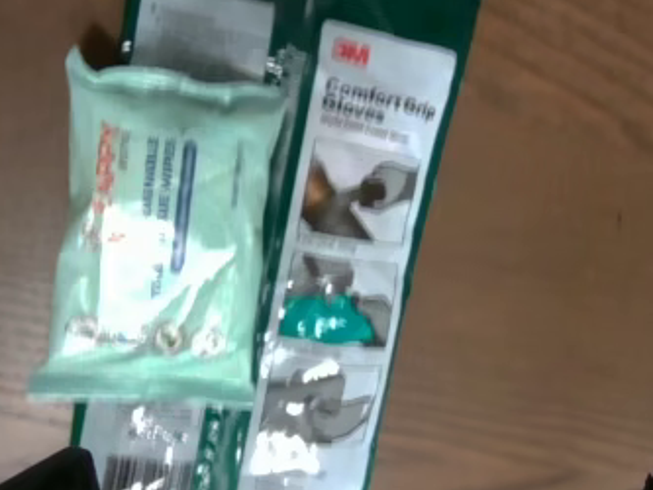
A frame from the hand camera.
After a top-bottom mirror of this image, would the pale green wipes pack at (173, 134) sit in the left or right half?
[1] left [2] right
[1] left

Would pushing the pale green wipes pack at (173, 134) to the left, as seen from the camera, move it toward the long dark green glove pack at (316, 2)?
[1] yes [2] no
[2] no

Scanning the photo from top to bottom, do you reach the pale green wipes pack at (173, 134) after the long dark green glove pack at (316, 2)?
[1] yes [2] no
[1] yes

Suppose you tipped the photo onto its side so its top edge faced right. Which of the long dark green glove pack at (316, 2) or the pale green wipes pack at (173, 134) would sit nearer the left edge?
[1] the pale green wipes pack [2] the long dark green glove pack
[1] the pale green wipes pack

